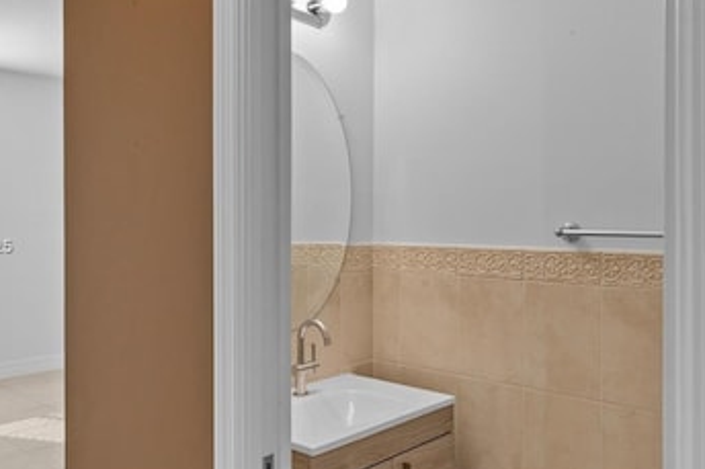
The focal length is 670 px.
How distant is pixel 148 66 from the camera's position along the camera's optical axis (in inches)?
55.1

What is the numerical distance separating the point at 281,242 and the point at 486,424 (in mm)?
1328

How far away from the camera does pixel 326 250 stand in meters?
2.46

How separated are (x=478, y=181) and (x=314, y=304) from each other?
718 mm

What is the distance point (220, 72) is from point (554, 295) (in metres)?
1.29

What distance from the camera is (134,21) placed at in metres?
1.43

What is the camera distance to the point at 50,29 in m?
4.74

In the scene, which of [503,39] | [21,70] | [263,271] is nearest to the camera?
[263,271]

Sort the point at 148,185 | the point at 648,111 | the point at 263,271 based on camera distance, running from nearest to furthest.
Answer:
1. the point at 263,271
2. the point at 148,185
3. the point at 648,111

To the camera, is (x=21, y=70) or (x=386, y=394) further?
(x=21, y=70)

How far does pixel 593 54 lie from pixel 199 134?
4.22 feet

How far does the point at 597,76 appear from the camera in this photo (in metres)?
1.98

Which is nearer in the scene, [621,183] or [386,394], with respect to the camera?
[621,183]

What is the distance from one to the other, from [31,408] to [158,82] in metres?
4.53

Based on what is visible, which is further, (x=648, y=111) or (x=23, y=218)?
(x=23, y=218)

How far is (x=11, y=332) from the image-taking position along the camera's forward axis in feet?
20.1

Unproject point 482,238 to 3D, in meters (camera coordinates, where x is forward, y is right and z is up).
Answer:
(2.27, 0.45, -0.01)

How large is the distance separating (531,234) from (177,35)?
50.1 inches

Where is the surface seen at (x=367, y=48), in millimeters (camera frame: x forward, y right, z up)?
(2604, 65, 717)

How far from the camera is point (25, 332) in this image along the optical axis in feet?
20.4

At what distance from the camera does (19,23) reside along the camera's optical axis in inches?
181

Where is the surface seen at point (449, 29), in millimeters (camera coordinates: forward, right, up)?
(2368, 349, 724)

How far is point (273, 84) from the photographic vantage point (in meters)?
1.22
